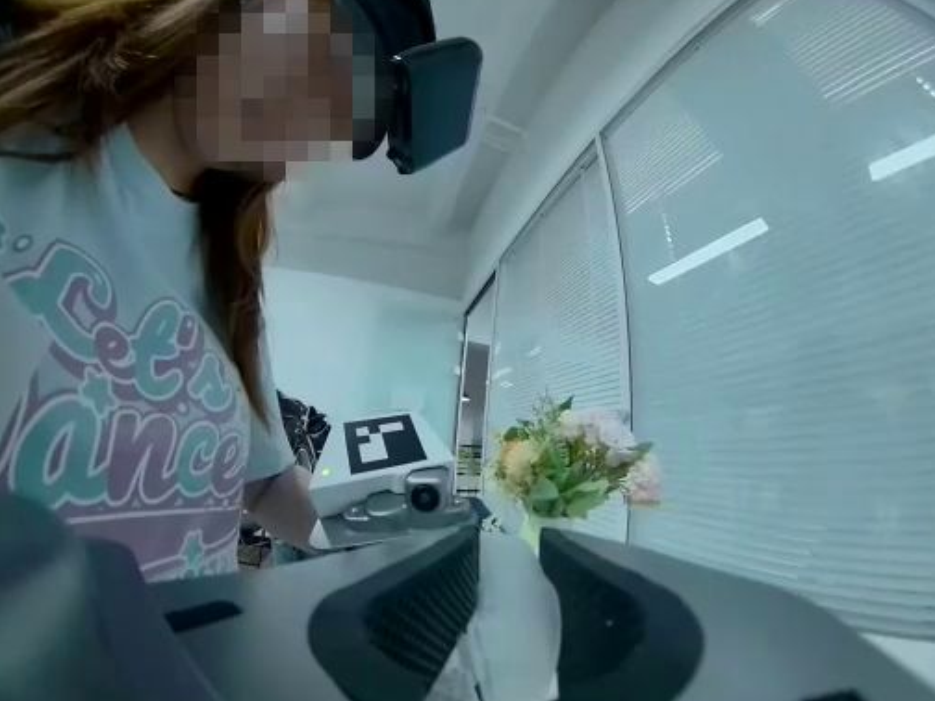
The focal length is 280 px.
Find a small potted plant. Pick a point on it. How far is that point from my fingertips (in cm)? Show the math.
Where the fingertips would meet: pixel (492, 523), depth ≈ 10.7 cm
Small potted plant: pixel (561, 462), depth ≈ 31.2 cm
Ahead = object depth - fingertip depth = 31.2 - 10.7 = 20.5 cm
Right of the fingertips ≈ 6.6 cm
Down from the fingertips ≈ 2.8 cm
Distance = √(ahead² + right² + down²) = √(20.5² + 6.6² + 2.8²) = 21.7 cm
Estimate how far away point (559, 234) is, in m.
1.177
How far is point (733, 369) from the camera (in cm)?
46.8
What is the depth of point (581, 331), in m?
0.956
